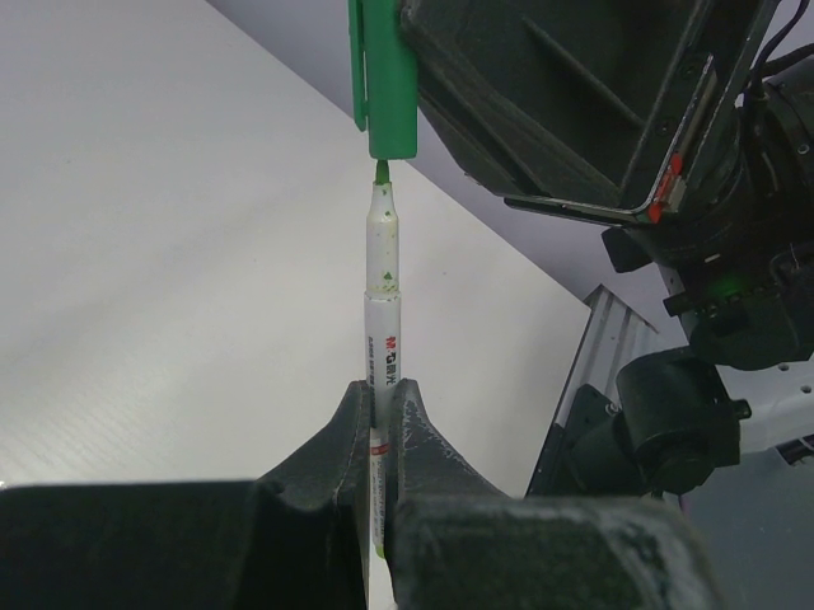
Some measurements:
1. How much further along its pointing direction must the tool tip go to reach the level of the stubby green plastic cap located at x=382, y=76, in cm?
2.7 centimetres.
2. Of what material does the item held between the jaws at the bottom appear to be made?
It appears to be made of plastic.
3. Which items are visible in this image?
White marker, green cap, dark gripper jaws, black robotic equipment, pale surface
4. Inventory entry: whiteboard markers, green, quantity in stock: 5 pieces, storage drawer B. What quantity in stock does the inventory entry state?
5 pieces
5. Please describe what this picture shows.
Dark gripper jaws hold a white marker upright with its green tip at the opening of a green cap, beside black robotic equipment and above a pale surface.
